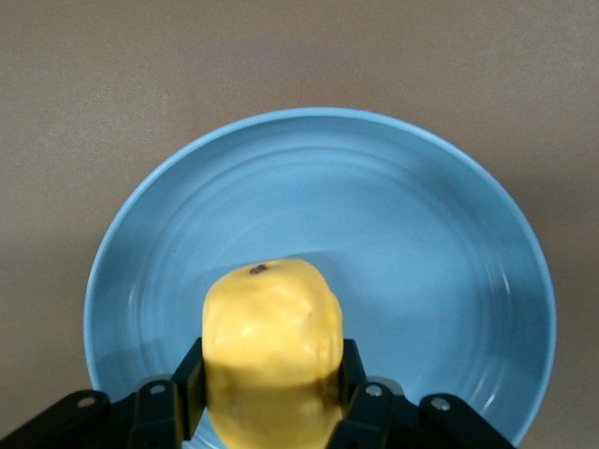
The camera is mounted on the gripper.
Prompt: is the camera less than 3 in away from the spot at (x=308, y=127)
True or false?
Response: False.

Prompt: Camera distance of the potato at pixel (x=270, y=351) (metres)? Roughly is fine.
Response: 0.13 m.

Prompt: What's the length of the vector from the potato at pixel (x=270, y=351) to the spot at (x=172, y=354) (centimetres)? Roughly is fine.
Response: 7 cm.

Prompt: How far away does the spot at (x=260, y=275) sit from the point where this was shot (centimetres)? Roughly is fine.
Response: 14 cm.

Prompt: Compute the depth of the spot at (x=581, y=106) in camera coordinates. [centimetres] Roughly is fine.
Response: 16 cm.

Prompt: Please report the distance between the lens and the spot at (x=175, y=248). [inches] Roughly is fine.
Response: 6 in.

